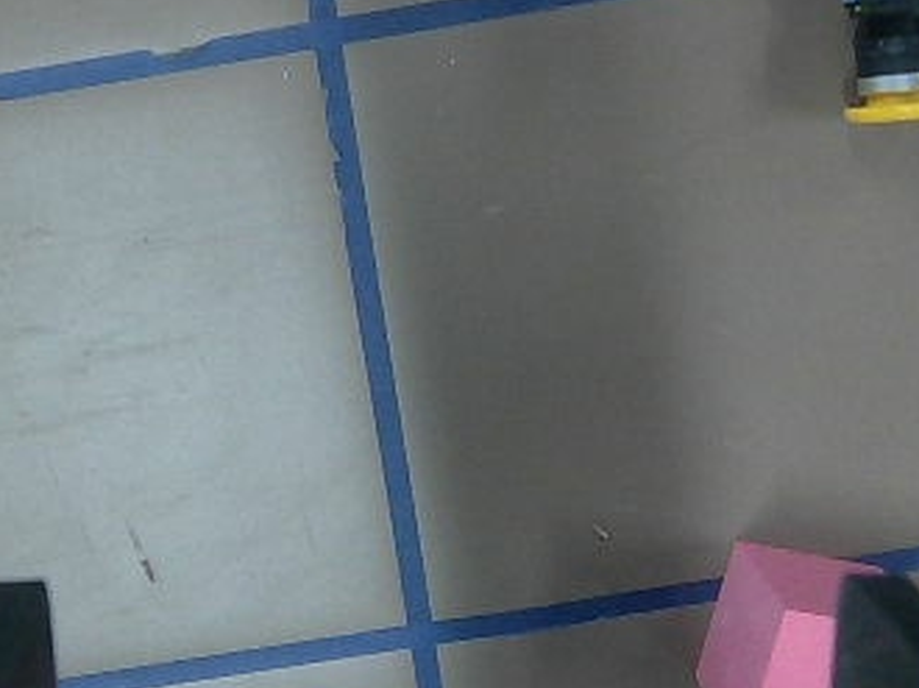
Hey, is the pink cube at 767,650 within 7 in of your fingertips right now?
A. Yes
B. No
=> B.
